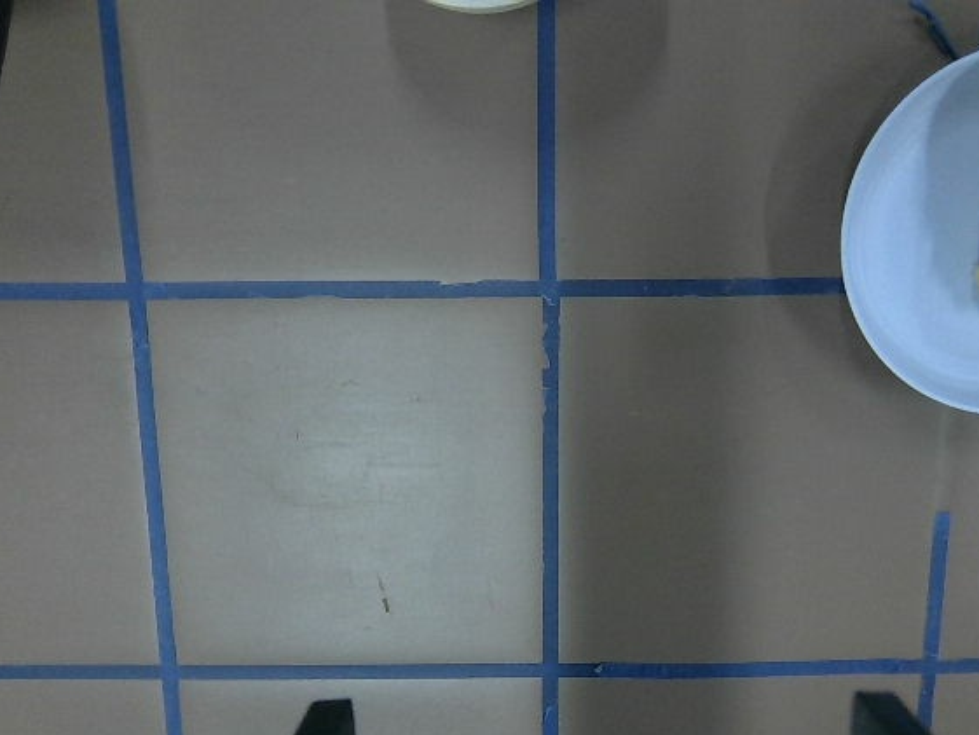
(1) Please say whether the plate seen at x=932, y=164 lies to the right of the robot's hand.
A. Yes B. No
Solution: A.
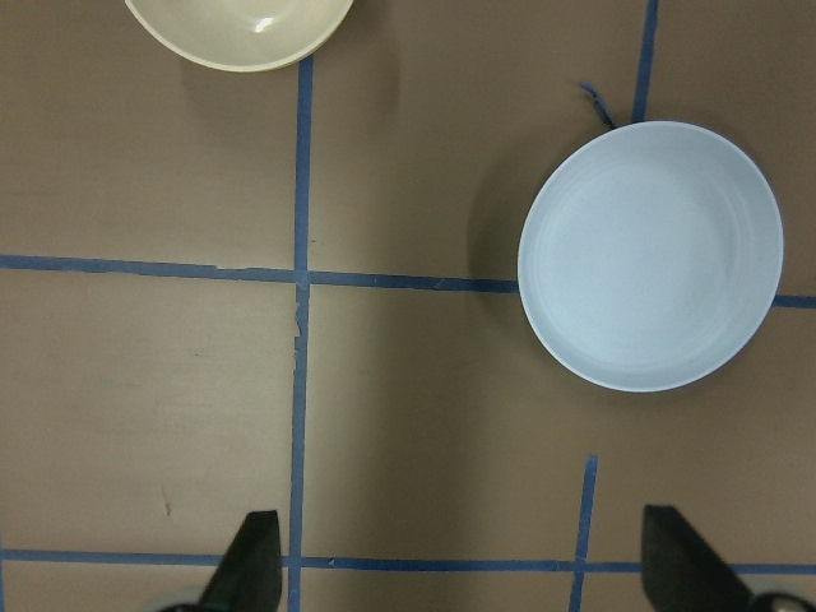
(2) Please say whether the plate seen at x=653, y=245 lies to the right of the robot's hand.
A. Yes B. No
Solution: A.
